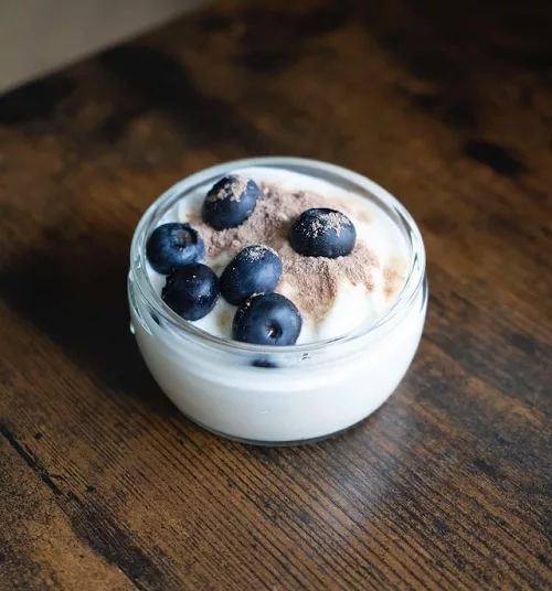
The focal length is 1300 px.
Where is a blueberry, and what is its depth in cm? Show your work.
Location: (267, 321)
Endpoints: (233, 322), (301, 320)
Size in the image = √((301 − 233)² + (322 − 320)²) = 68 px
True size ≈ 1.6 cm
Depth = focal length × true size / size in the image = 1300 × 1.6 / 68 = 30.6 cm
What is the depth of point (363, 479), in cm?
33.8
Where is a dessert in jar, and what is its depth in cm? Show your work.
Location: (276, 297)
Endpoints: (128, 288), (424, 305)
Size in the image = √((424 − 128)² + (305 − 288)²) = 296 px
True size ≈ 7.5 cm
Depth = focal length × true size / size in the image = 1300 × 7.5 / 296 = 32.9 cm
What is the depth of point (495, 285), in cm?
38.6
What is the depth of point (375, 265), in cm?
33.4
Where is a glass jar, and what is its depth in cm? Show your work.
Location: (294, 369)
Endpoints: (139, 347), (422, 328)
Size in the image = √((422 − 139)² + (347 − 328)²) = 284 px
True size ≈ 7.1 cm
Depth = focal length × true size / size in the image = 1300 × 7.1 / 284 = 32.5 cm
